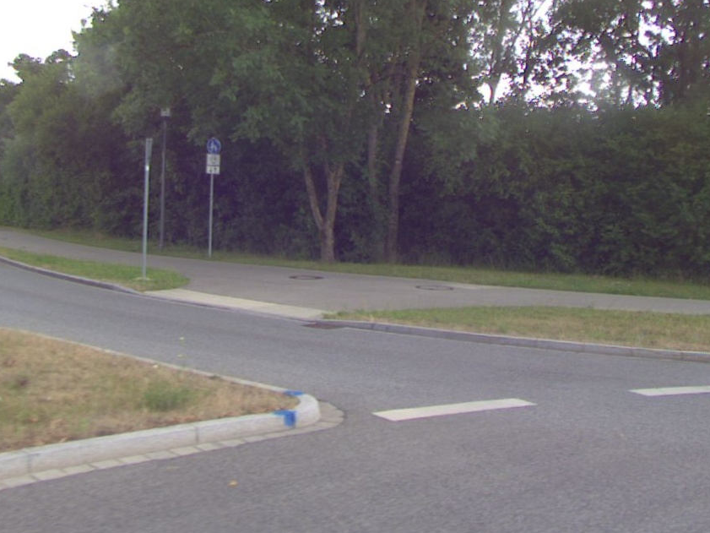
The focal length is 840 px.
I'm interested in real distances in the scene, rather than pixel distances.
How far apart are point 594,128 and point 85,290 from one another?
13.4 metres

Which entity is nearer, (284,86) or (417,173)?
(284,86)

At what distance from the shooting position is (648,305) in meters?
15.3

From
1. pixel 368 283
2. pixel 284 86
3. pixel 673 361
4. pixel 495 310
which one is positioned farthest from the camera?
pixel 284 86

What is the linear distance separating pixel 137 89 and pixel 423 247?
917cm

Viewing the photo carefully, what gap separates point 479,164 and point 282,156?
5.90m

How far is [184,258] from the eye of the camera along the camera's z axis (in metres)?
21.6

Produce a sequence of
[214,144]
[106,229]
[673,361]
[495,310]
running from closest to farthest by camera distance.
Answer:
[673,361]
[495,310]
[214,144]
[106,229]

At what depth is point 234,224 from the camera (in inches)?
1030

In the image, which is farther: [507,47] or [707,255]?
[507,47]

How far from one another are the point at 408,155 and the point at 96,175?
1252 cm

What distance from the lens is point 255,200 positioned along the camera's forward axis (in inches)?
987

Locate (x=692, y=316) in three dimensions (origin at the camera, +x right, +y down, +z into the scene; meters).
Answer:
(5.23, 0.73, 13.80)

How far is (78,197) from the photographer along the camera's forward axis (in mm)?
32236

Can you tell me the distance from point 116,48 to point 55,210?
63.2 feet

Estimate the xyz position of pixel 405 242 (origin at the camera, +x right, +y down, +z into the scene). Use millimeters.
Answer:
(1579, -759, 27359)

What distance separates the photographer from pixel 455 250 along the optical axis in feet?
79.2

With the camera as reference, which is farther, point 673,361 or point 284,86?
point 284,86

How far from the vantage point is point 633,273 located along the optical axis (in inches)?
802

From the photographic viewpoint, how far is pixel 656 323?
12.7m

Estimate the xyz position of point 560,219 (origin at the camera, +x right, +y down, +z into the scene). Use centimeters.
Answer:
(498, -115, 2114)

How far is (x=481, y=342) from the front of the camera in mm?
10618

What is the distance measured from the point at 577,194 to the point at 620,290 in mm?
3668
